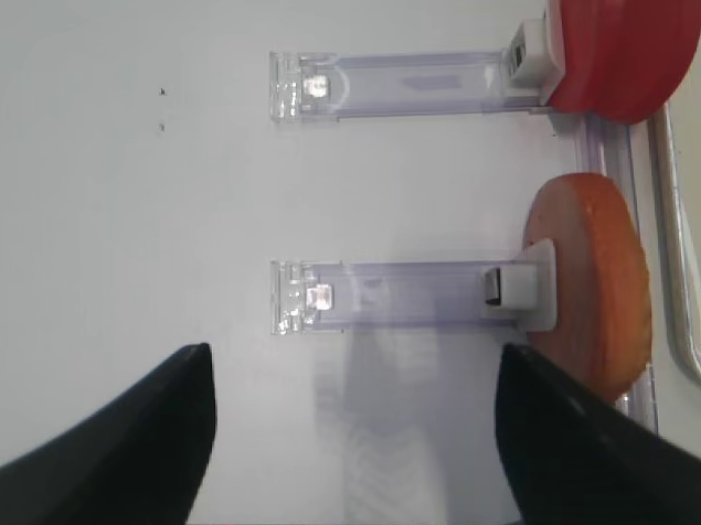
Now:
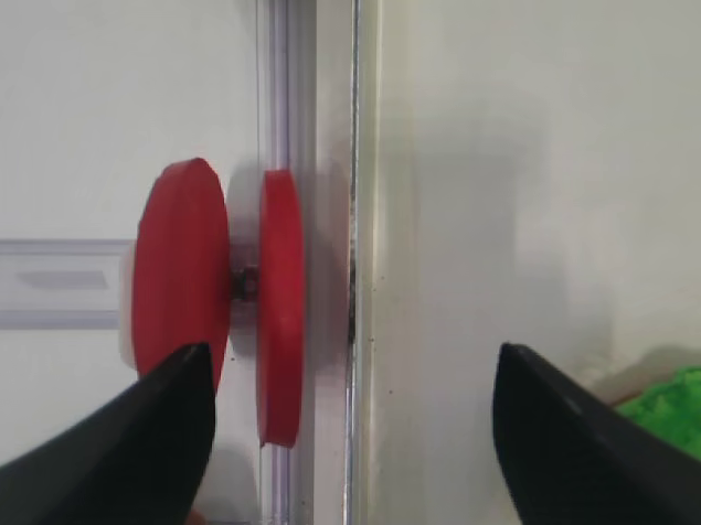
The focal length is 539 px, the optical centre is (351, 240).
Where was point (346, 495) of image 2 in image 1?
[654, 232]
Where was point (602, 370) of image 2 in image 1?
out of view
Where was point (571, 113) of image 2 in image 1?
out of view
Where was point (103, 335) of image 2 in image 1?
[459, 118]
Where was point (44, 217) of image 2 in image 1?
[417, 40]
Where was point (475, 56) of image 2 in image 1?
out of view
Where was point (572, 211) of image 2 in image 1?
out of view
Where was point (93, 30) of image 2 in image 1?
out of view
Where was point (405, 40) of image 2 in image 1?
out of view
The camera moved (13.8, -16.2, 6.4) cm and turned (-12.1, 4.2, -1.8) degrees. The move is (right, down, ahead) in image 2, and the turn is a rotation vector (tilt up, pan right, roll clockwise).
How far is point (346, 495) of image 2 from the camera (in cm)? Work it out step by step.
In image 1: (654, 232)
Lens distortion: small
With the camera's turn undone = (654, 232) rotated by (12.1, -4.2, 1.8) degrees = (612, 127)
Parallax in y = 127 − 495 = -368 px
Pixels from centre = 127 − 240 = -113 px
Depth = (focal length × move down − pixels from centre × move ahead) / parallax = (539 × (-16.2) − (-113) × 6.4) / (-368) = (-8731.8 − (-723.2)) / (-368) = -8008.6 / (-368) = 21.8 cm
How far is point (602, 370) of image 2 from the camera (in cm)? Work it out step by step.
In image 1: out of view, so can't triangulate
Depth by eye ≈ 21.8 cm
